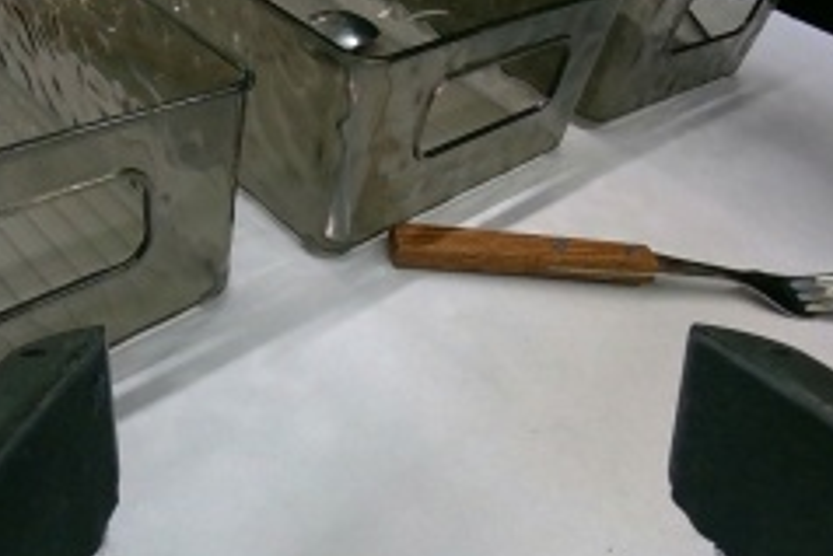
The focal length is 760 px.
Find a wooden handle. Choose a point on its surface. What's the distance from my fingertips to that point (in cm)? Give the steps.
Where the fingertips would meet: at (404, 359), depth: about 11.2 cm
Wooden handle: at (442, 250), depth: about 26.7 cm
Forward = object depth - fingertip depth = 26.7 - 11.2 = 15.5 cm
Right of the fingertips: about 2.8 cm
Down from the fingertips: about -2.9 cm
Distance = sqrt(forward^2 + right^2 + down^2) = sqrt(15.5^2 + 2.8^2 + (-2.9)^2) = 16.0 cm
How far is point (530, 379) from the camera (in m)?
0.24
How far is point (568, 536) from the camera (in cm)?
20.2
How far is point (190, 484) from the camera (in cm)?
19.6
